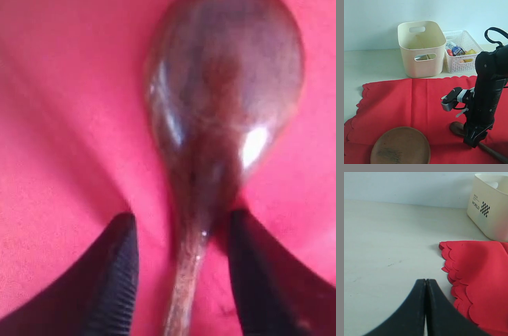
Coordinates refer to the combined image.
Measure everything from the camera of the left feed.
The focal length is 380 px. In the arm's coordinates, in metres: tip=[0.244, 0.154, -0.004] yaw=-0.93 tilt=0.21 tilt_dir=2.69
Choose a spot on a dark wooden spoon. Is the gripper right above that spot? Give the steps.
Dark wooden spoon: pixel (223, 94)
Where the gripper would land: (183, 241)
Gap right in the image ~ 0.009 m
Gap up in the image ~ 0.052 m
Image right, in the arm's axes = (cos(yaw), sin(yaw)) = (cos(-0.93), sin(-0.93)) = (0.598, -0.802)
Image up, in the arm's axes = (-sin(yaw), cos(yaw)) = (0.802, 0.598)
Move = gap right * image right + gap up * image up = 0.009 * (0.598, -0.802) + 0.052 * (0.802, 0.598) = (0.047, 0.024) m
Goal = tip + move = (0.244, 0.154) + (0.047, 0.024) = (0.291, 0.178) m
Distance to move = sqrt(0.047**2 + 0.024**2) = 0.053 m
Lined up (within 0.02 m)? 0.053 >= 0.02, so no
